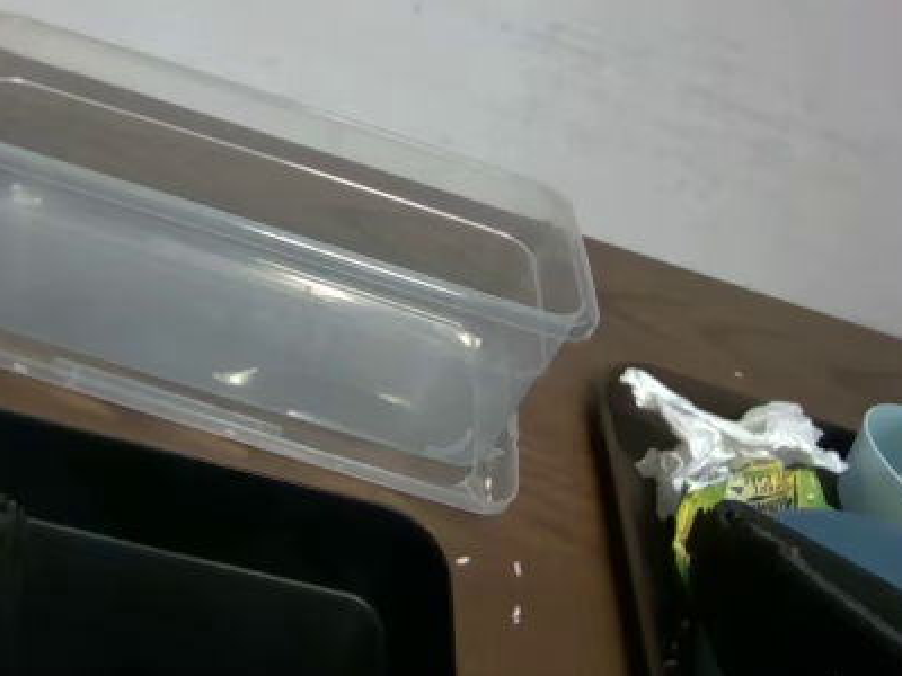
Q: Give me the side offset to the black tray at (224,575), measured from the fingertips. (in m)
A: 0.049 metres to the left or so.
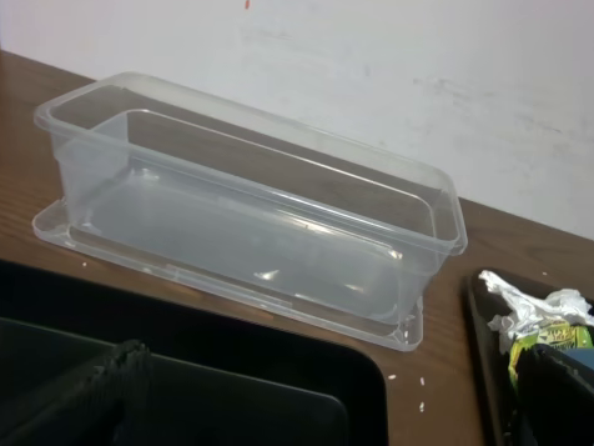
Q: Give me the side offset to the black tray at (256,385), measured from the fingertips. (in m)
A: 0.052 metres to the left or so.
